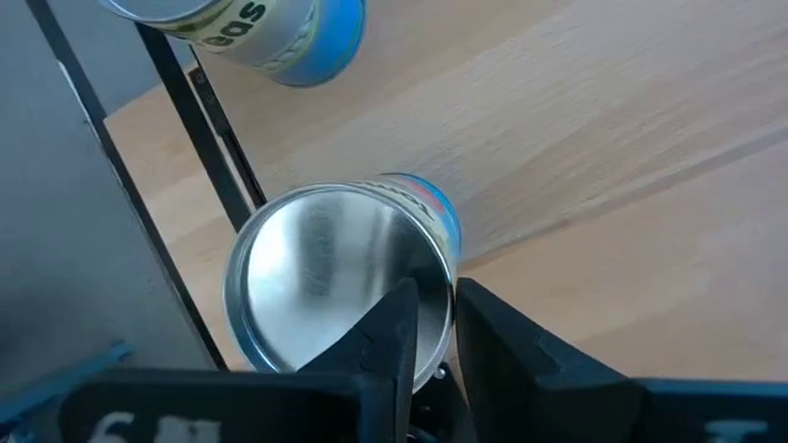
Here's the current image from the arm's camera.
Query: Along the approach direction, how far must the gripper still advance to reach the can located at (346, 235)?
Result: Estimated 0.012 m.
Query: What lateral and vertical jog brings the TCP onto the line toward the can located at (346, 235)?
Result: 0.025 m to the left and 0.013 m up, then it's aligned.
